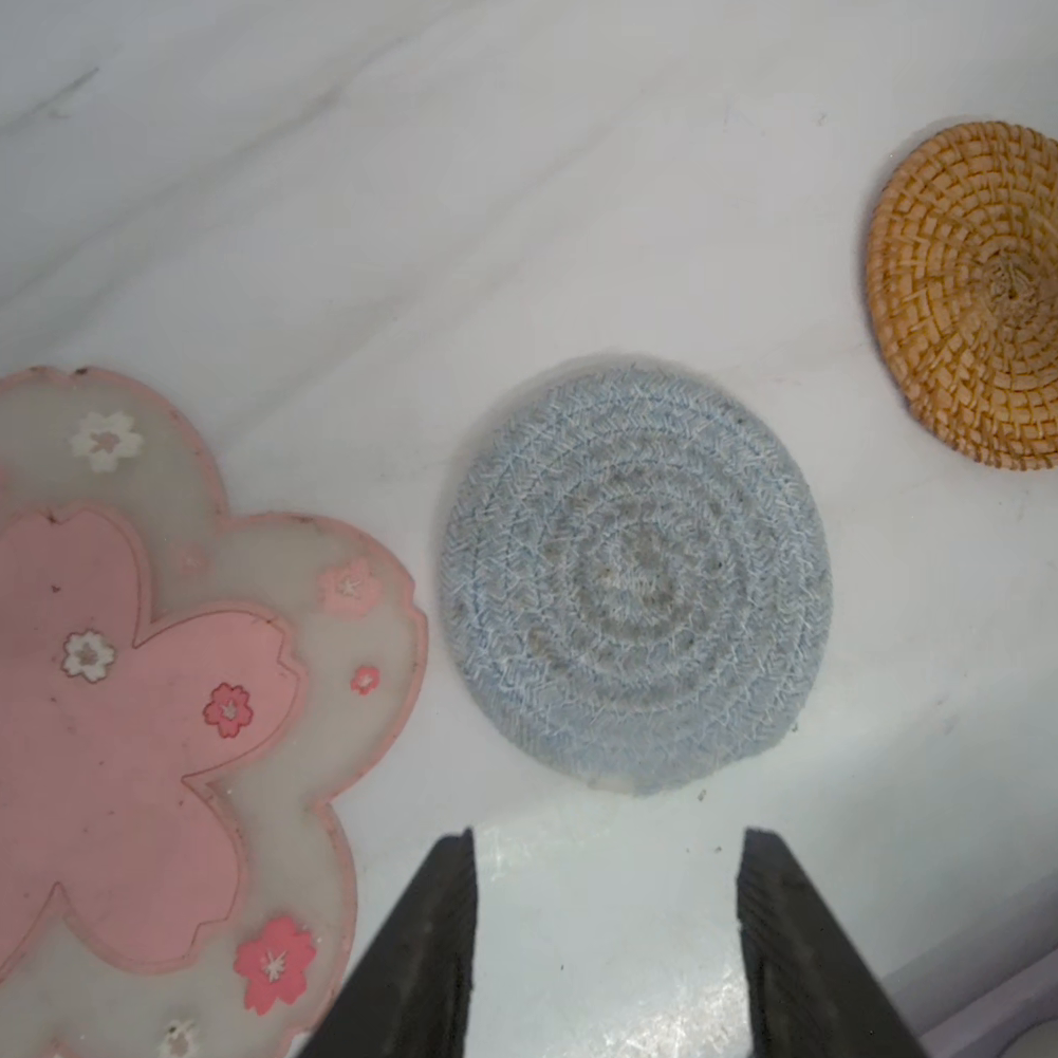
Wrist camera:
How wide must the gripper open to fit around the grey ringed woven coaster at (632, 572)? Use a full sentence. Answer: Width-wise, the grey ringed woven coaster at (632, 572) comes in at 10.5 cm.
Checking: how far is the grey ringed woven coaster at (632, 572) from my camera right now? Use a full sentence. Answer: The photo places the grey ringed woven coaster at (632, 572) at a depth of 18.8 cm.
